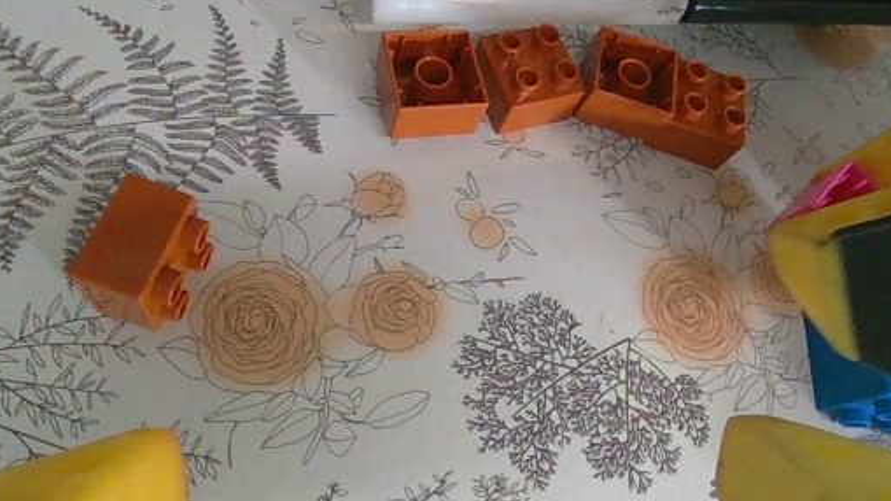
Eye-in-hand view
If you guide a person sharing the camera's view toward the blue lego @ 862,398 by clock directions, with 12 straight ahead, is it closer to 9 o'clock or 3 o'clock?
3 o'clock

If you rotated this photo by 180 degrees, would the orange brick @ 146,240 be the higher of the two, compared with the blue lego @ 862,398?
No

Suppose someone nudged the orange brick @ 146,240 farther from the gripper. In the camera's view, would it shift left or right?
Left

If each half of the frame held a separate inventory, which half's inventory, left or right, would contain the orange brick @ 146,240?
Left

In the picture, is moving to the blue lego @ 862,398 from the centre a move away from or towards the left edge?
Away from

